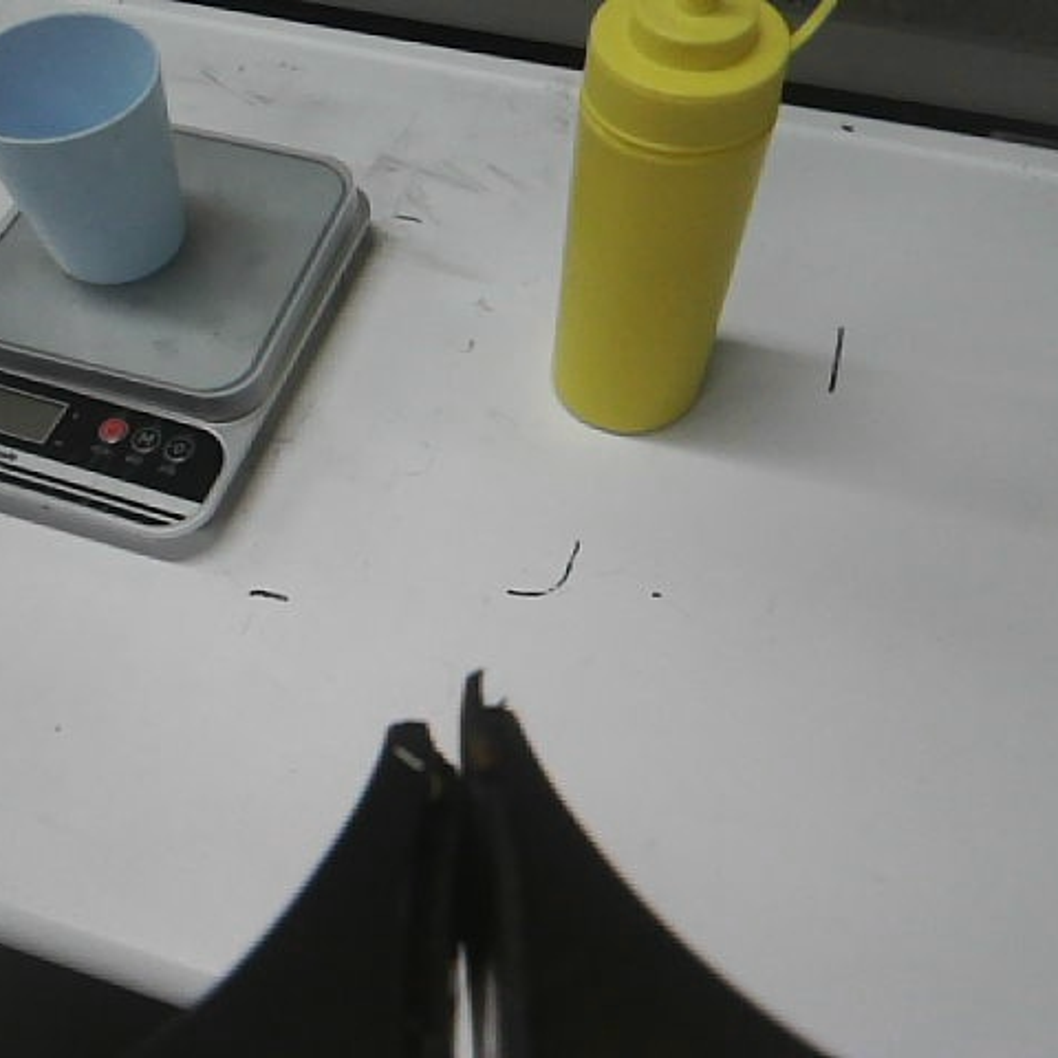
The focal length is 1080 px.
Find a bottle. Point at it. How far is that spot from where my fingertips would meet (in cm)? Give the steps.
Where the fingertips would meet: pixel (464, 801), depth ≈ 11.7 cm
Bottle: pixel (657, 217), depth ≈ 35.2 cm
Ahead = object depth - fingertip depth = 35.2 - 11.7 = 23.5 cm
Right of the fingertips ≈ 6.9 cm
Down from the fingertips ≈ -12.5 cm
Total distance = sqrt(ahead^2 + right^2 + down^2) = sqrt(23.5^2 + 6.9^2 + (-12.5)^2) = 27.5 cm
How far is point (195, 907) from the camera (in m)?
0.35
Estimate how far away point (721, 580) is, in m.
0.42
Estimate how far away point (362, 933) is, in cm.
7.4
